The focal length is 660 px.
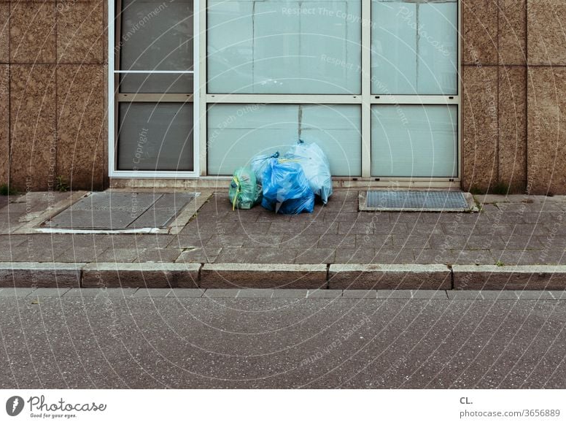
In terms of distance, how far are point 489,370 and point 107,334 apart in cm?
248

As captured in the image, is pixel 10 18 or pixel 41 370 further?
pixel 10 18

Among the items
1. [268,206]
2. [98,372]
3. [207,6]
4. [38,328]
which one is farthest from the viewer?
[207,6]

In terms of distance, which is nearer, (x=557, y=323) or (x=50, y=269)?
(x=557, y=323)

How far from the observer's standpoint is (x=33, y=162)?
915cm

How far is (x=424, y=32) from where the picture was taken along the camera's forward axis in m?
9.13

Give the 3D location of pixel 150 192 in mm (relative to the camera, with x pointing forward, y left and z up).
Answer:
(9187, 1840, 279)

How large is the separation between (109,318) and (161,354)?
98 centimetres

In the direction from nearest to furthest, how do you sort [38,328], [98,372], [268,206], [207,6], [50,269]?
[98,372], [38,328], [50,269], [268,206], [207,6]

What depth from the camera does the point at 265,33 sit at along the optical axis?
30.3ft

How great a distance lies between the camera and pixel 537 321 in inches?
185

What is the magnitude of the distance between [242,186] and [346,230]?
155cm

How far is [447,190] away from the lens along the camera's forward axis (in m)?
9.10

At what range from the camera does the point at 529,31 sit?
28.5 ft

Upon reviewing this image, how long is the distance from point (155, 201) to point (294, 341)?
4.72 meters

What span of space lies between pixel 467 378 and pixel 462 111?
5906 mm

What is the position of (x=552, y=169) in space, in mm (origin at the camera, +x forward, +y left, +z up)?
(8781, -3580, 577)

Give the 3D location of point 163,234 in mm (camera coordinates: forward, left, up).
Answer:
(7156, 1291, -241)

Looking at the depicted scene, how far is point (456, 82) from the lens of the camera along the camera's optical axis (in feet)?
29.9

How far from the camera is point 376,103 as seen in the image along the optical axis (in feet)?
30.2

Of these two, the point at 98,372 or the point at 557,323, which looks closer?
the point at 98,372

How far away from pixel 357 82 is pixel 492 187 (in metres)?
2.33

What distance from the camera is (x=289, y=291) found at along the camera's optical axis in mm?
5758
